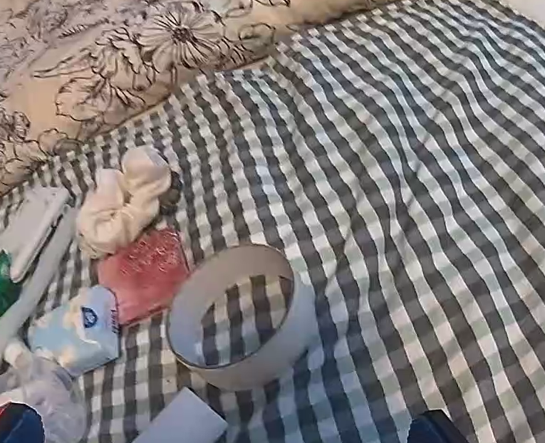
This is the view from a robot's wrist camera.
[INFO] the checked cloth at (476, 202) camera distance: 25.7 cm.
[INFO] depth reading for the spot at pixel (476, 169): 27.2 cm.
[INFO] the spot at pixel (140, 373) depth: 25.3 cm.
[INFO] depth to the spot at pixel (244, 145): 34.5 cm.
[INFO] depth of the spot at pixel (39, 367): 25.7 cm.
